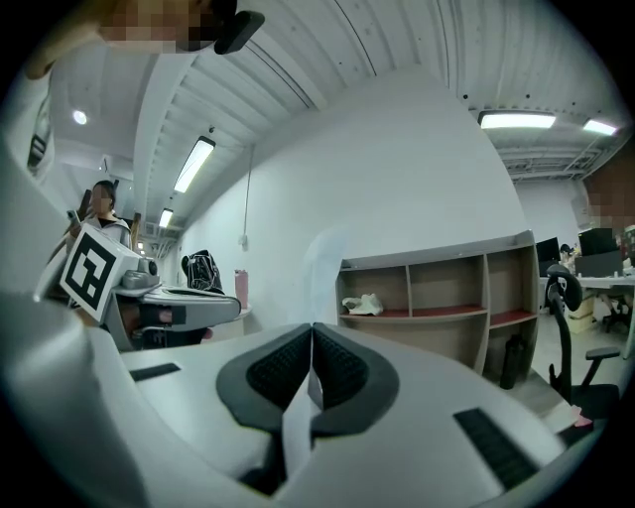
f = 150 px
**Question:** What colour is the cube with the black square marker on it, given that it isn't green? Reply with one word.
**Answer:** White

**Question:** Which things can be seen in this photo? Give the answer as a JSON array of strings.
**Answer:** ["gripper jaws", "cube with a black and white marker", "shelf unit", "office chair", "black and white bag", "pink bottle", "dark bottle", "computer monitors", "ceiling lights", "person"]

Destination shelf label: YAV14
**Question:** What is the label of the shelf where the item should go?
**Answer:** Shelf label YAV14

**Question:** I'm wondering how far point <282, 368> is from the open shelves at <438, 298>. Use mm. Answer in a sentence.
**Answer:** The direct distance between the open shelves at <438, 298> and point <282, 368> works out to 766 mm.

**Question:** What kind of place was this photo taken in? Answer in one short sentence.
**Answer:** It was taken indoors, in an office or workshop with white walls.

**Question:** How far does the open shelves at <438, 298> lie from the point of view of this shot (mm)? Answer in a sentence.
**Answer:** The open shelves at <438, 298> sits 561 mm from the camera.

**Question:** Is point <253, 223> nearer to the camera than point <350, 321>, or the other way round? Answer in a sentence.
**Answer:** Of point <253, 223> and point <350, 321>, the one nearer the lens is point <350, 321>.

